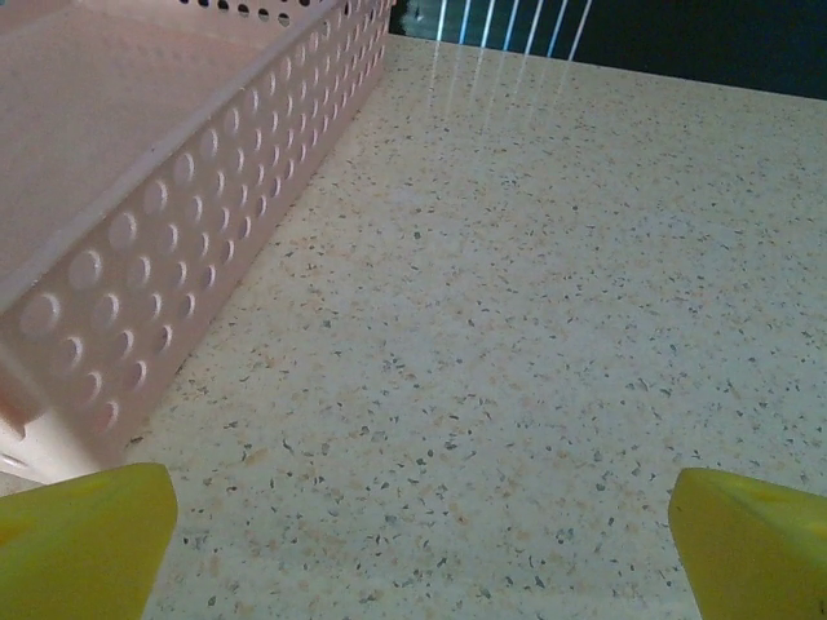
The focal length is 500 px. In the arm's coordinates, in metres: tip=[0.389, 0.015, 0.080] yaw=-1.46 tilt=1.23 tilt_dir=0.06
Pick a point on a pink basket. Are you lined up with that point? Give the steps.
Pink basket: at (155, 220)
Going straight down, the gripper lands at: (386, 591)
Gap right in the picture ≈ -0.074 m
Gap up in the picture ≈ 0.073 m
Picture right, in the arm's axes = (cos(yaw), sin(yaw)) = (cos(-1.46), sin(-1.46)) = (0.111, -0.994)
Picture up, in the arm's axes = (-sin(yaw), cos(yaw)) = (0.994, 0.111)
Move = gap right × picture right + gap up × picture up = -0.074 × (0.111, -0.994) + 0.073 × (0.994, 0.111) = (0.064, 0.082) m
New position = tip + move = (0.389, 0.015) + (0.064, 0.082) = (0.453, 0.097) m
Length of the move = √(0.064² + 0.082²) = 0.104 m
Lined up (within 0.02 m)? 0.104 ≥ 0.02, so no
